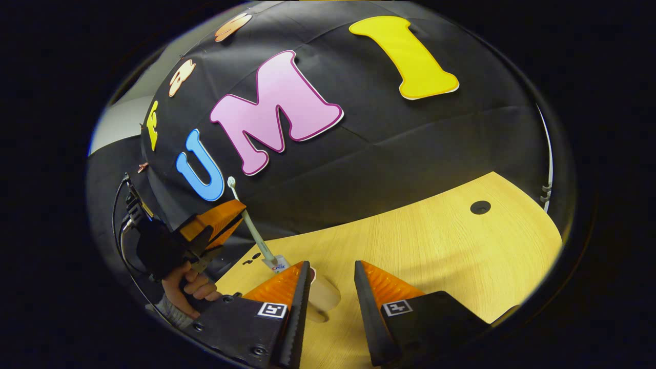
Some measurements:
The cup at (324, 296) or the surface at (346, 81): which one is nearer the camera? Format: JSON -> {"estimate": "cup at (324, 296)"}
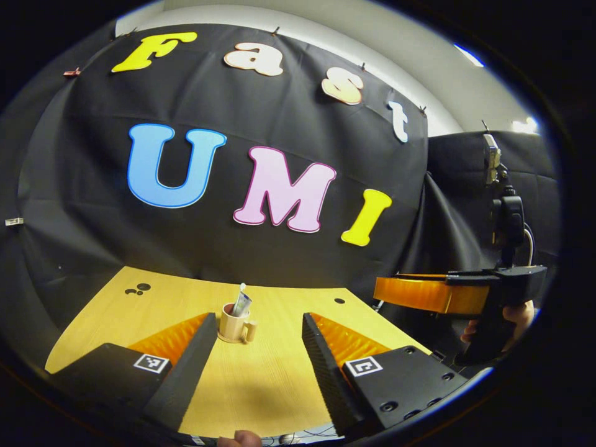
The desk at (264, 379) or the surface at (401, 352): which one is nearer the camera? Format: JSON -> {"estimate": "surface at (401, 352)"}
